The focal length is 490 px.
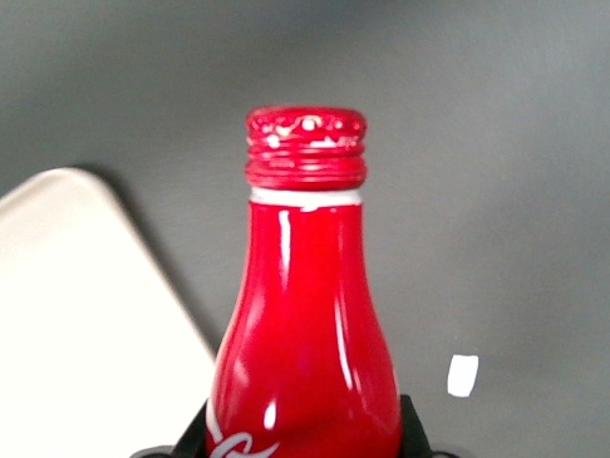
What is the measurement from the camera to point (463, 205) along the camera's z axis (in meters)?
0.313

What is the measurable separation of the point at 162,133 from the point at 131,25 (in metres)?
0.073

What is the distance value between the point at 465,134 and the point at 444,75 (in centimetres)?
3.9

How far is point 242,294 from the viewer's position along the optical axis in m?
0.122

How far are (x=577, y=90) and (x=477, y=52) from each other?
67mm

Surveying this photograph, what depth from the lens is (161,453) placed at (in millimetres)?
112

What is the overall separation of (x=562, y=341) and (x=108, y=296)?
12.62 inches

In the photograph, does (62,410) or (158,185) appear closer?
(158,185)

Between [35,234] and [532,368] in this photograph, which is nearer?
[532,368]

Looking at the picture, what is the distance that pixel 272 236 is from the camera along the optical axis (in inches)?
4.53

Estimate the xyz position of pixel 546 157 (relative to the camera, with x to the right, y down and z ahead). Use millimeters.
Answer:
(154, -46, 302)

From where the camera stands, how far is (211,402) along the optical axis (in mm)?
123

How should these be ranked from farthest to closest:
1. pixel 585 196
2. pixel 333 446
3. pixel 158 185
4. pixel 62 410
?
pixel 62 410
pixel 158 185
pixel 585 196
pixel 333 446

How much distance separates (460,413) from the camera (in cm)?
32.6

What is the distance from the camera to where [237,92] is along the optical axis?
0.328 m

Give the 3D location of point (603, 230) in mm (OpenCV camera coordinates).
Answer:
(193, 1, 301)

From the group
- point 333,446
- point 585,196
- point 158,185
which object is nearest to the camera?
point 333,446

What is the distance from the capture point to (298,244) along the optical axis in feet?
0.372

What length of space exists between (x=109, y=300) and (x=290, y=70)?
0.208 meters

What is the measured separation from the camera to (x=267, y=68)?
323mm

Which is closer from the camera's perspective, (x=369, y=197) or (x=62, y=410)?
(x=369, y=197)

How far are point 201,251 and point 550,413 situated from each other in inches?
10.51

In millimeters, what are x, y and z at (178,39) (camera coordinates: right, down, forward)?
(-83, -125, 330)
